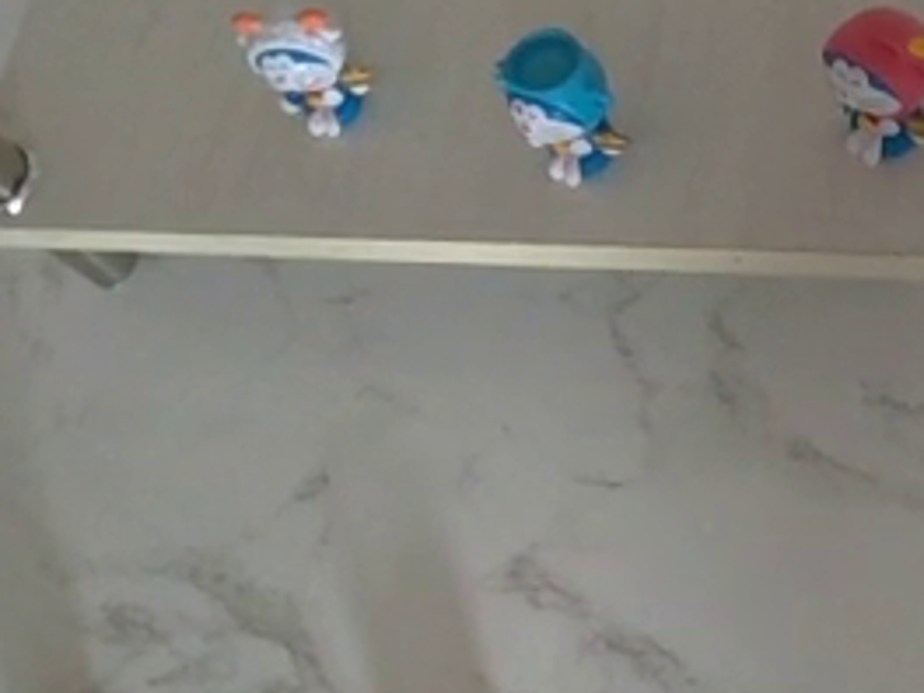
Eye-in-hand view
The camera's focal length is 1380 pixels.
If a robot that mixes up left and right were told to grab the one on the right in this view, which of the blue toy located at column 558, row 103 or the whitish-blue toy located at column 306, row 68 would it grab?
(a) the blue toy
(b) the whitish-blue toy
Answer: (b)
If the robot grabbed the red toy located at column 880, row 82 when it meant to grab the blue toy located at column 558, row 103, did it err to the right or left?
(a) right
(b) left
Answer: (a)
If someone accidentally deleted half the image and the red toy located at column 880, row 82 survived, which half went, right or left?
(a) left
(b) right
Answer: (a)
